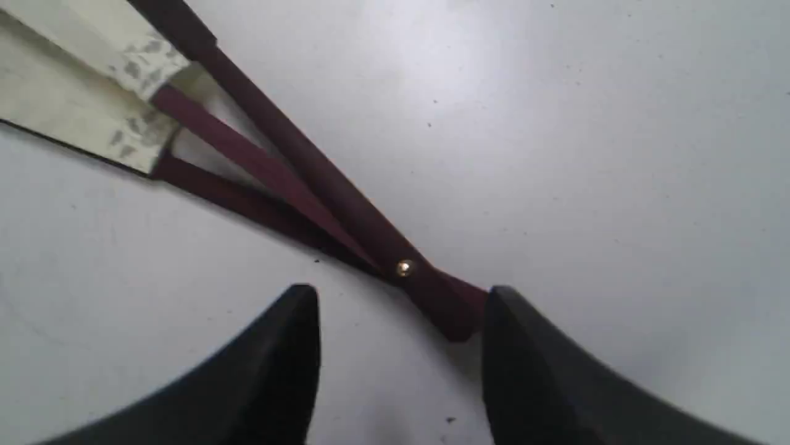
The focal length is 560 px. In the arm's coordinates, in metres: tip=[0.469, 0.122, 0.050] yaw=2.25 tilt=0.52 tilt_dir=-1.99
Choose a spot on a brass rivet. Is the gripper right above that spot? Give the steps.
Brass rivet: at (403, 267)
Where the gripper would land: (446, 306)
Gap right in the image: about -0.013 m
Gap up in the image: about 0.012 m
Image right, in the arm's axes = (cos(yaw), sin(yaw)) = (cos(2.25), sin(2.25)) = (-0.628, 0.778)
Image up, in the arm's axes = (-sin(yaw), cos(yaw)) = (-0.778, -0.628)
Move = gap right * image right + gap up * image up = -0.013 * (-0.628, 0.778) + 0.012 * (-0.778, -0.628) = (-0.001, -0.018) m
Target = tip + move = (0.469, 0.122) + (-0.001, -0.018) = (0.468, 0.104) m
Distance to move = sqrt((-0.001)^2 + (-0.018)^2) = 0.018 m
Lined up (within 0.02 m)? 0.018 < 0.02, so yes
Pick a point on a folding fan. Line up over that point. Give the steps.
Folding fan: at (277, 173)
Where the gripper would land: (446, 306)
Gap right in the image: about -0.059 m
Gap up in the image: about 0.044 m
Image right, in the arm's axes = (cos(yaw), sin(yaw)) = (cos(2.25), sin(2.25)) = (-0.628, 0.778)
Image up, in the arm's axes = (-sin(yaw), cos(yaw)) = (-0.778, -0.628)
Move = gap right * image right + gap up * image up = -0.059 * (-0.628, 0.778) + 0.044 * (-0.778, -0.628) = (0.003, -0.074) m
Target = tip + move = (0.469, 0.122) + (0.003, -0.074) = (0.472, 0.048) m
Distance to move = sqrt(0.003^2 + (-0.074)^2) = 0.074 m
Lined up to begin with (within 0.02 m)? 0.074 >= 0.02, so no
